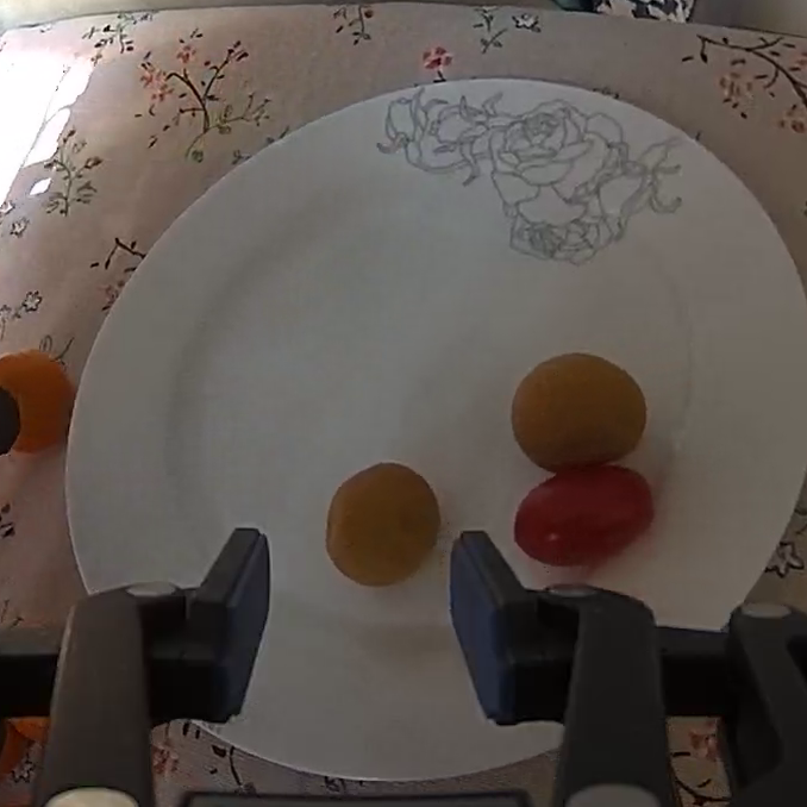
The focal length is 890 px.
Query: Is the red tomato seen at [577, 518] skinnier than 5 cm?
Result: yes
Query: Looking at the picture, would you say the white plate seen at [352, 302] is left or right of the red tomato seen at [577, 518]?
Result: left
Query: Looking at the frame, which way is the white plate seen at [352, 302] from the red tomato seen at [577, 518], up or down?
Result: up
